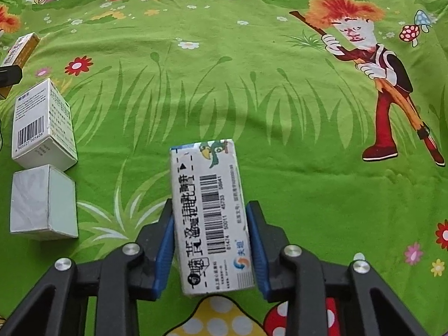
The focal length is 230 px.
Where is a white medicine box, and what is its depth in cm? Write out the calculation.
Pixel: (210, 212)
Edge pixels: (174, 222), (246, 213)
Size in pixels = √((246 - 174)² + (222 - 213)²) = 73 px
Real size ≈ 3.2 cm
Distance = focal length · real size / size in pixels = 230 · 3.2 / 73 = 10.1 cm
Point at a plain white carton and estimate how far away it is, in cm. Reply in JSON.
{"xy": [43, 201], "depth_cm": 10.9}
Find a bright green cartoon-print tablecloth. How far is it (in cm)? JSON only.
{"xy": [286, 120], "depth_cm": 17.1}
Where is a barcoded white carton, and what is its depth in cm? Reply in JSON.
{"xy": [43, 125], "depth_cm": 12.8}
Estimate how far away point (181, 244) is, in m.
0.096
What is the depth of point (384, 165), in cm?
14.9
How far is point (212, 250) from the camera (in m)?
0.094
